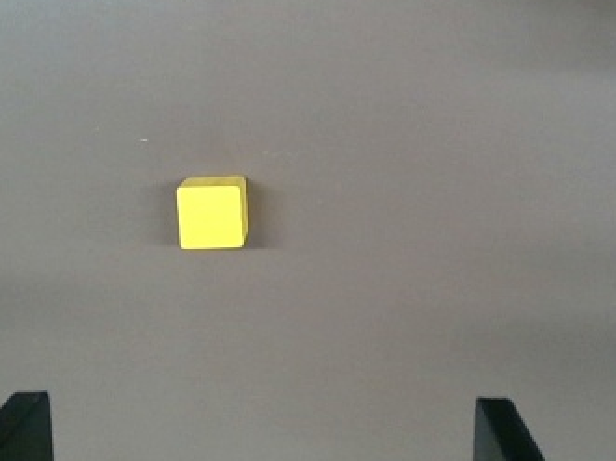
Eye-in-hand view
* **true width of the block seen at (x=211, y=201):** 5.3 centimeters
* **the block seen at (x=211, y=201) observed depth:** 54.8 centimeters
